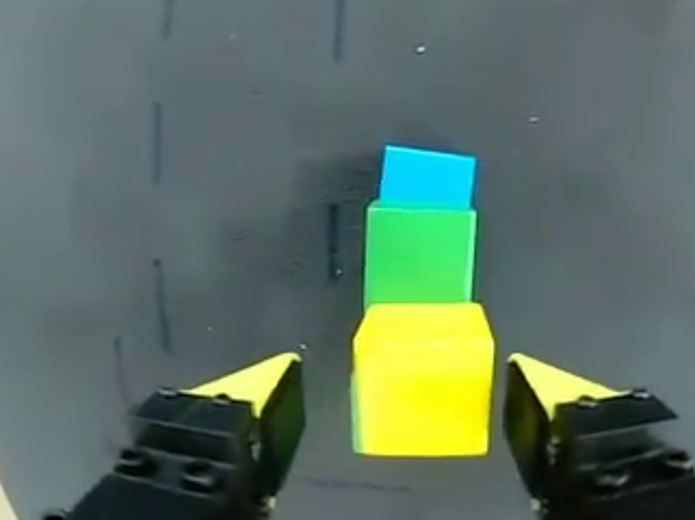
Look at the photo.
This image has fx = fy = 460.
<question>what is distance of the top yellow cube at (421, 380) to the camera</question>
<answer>I'd estimate 9.5 centimetres.</answer>
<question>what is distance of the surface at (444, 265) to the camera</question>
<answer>I'd estimate 12.0 centimetres.</answer>
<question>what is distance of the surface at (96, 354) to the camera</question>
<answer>I'd estimate 22.3 centimetres.</answer>
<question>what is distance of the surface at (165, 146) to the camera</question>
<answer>I'd estimate 19.2 centimetres.</answer>
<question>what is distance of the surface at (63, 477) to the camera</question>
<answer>I'd estimate 25.6 centimetres.</answer>
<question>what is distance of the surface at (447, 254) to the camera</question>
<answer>I'd estimate 12.0 centimetres.</answer>
